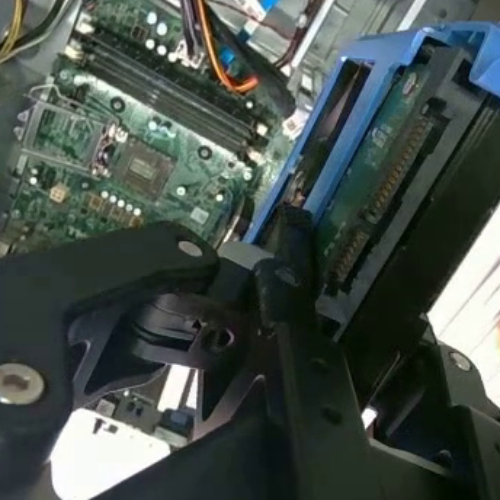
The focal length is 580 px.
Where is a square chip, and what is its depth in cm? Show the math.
Location: (143, 167)
Edge pixels: (119, 155), (164, 181)
Span in the image = sqrt((164 - 119)^2 + (181 - 155)^2) = 52 px
Actual span: about 4.1 cm
Depth = focal length * actual span / span in the image = 580 * 4.1 / 52 = 45.7 cm
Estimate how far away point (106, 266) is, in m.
0.093
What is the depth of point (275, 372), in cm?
8.7
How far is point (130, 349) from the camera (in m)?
0.104
